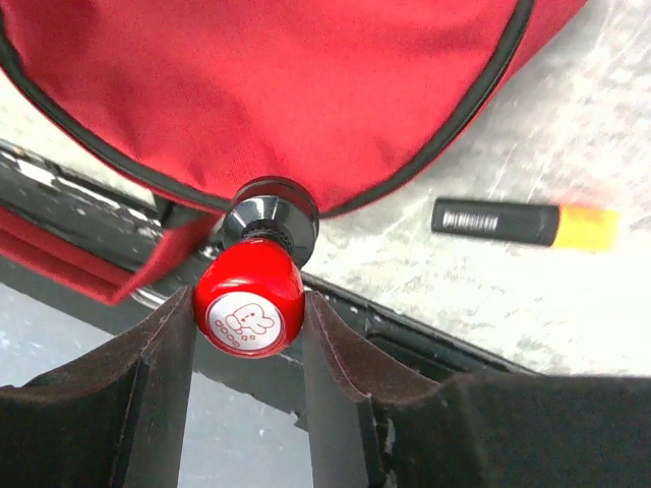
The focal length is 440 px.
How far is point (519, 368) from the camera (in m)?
0.321
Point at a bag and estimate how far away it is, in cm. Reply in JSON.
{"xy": [215, 94], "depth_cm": 25.4}
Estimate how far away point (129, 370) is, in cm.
7.8
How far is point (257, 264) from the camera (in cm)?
13.8
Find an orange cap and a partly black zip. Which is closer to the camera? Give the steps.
Orange cap: at (589, 224), depth ≈ 26.7 cm
Partly black zip: at (155, 180), depth ≈ 24.1 cm
Compare the depths: 24.1 < 26.7
Answer: partly black zip
